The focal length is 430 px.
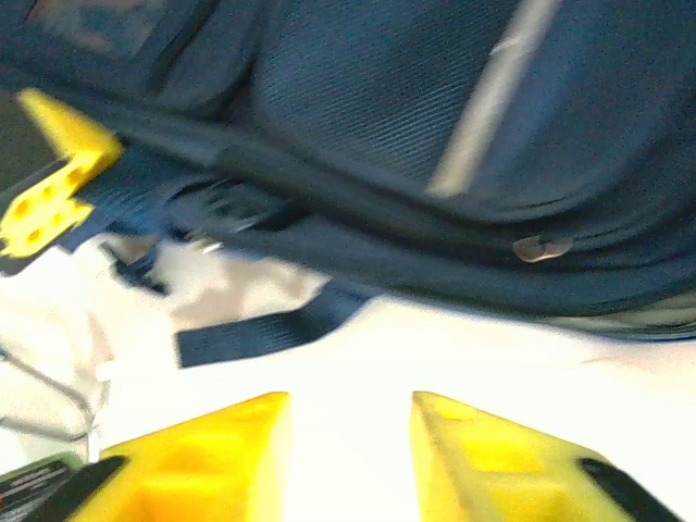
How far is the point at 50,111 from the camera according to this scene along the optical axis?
17.0cm

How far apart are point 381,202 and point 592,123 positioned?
0.082 meters

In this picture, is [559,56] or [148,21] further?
[148,21]

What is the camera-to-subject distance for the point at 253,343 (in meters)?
0.260

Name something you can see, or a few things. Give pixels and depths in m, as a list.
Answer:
- loose dark strap (271, 327): 0.257 m
- bag (381, 108): 0.169 m

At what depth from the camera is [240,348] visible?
264 millimetres

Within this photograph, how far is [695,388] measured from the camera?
0.651 ft

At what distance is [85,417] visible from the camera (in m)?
0.307

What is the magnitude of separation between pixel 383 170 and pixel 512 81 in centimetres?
5.7

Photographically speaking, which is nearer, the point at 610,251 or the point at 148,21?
the point at 610,251

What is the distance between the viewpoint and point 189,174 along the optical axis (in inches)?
7.42

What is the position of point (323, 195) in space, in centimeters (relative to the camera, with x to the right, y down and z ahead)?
(-0.9, -2.7, 17.6)

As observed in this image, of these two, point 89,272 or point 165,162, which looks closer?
point 165,162

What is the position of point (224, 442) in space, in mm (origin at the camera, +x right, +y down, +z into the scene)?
(-20, 30, 71)

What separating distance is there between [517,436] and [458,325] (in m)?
0.167

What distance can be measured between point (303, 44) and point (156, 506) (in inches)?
6.98

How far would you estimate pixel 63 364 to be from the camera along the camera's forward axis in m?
0.319

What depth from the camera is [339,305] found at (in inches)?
9.43
